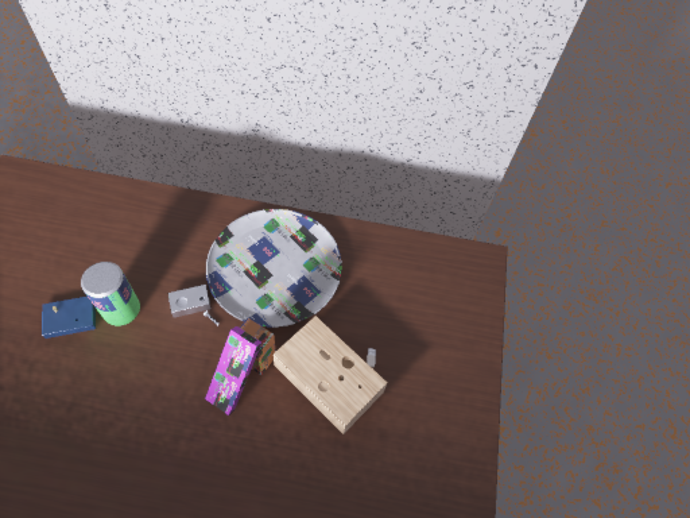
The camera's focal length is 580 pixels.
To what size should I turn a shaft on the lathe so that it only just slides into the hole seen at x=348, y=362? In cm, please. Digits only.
2.3
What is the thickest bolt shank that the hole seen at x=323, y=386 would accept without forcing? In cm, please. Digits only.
1.8
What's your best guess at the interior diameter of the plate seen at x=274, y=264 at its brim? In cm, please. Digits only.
24.8
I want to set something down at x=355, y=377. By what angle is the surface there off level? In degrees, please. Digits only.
0
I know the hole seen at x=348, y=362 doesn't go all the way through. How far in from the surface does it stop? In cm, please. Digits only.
1.9
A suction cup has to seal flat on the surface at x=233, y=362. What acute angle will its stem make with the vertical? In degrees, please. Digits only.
53
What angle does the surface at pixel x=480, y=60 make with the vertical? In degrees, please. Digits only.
0
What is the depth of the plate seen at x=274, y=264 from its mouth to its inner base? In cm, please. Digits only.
1.3
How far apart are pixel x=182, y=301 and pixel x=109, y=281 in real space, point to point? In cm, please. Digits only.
14.2
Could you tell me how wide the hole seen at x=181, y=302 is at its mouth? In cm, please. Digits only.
2.0
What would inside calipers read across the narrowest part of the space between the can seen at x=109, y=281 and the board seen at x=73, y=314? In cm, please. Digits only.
1.3
